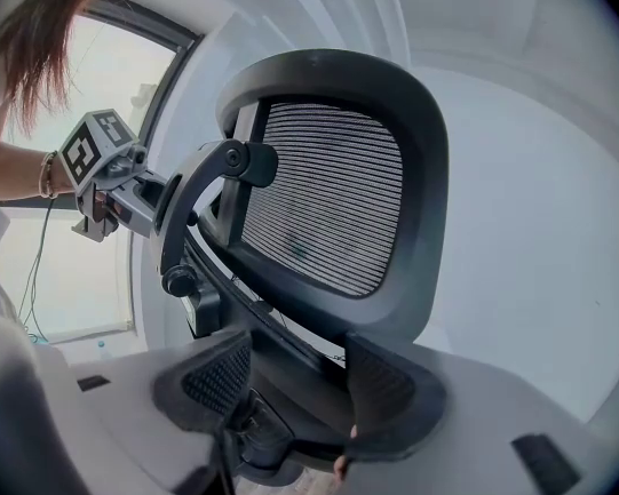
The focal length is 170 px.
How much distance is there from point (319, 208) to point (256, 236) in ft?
0.155

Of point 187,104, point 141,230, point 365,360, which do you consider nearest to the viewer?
point 365,360

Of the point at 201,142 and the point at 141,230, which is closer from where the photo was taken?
the point at 141,230

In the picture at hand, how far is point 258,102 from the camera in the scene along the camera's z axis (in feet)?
0.346

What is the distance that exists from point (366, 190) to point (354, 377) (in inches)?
4.06

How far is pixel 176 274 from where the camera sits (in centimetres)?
9.4

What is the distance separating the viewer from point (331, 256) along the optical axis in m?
0.106

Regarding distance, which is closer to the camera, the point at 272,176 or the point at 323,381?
the point at 323,381

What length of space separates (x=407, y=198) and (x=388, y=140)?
0.127 ft

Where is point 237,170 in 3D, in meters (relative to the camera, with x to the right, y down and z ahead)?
(-0.048, -0.052, 0.105)

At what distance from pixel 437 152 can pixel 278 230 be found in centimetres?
11.4

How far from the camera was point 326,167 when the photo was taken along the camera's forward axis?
0.345 ft

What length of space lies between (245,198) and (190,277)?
0.215 ft

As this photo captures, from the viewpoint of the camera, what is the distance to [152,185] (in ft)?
0.616

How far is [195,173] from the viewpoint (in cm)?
9.2

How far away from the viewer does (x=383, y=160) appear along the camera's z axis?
0.098 meters

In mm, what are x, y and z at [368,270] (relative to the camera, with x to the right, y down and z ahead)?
(36, 14, 101)

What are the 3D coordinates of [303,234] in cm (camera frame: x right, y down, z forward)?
(-0.4, -0.8, 11.0)

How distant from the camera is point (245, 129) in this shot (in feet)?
0.363

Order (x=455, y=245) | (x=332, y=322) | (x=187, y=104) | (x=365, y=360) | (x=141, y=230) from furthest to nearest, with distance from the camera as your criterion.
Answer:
1. (x=455, y=245)
2. (x=187, y=104)
3. (x=141, y=230)
4. (x=332, y=322)
5. (x=365, y=360)

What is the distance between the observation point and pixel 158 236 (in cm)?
9.4

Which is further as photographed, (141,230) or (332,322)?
(141,230)

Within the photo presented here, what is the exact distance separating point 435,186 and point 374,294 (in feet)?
0.242
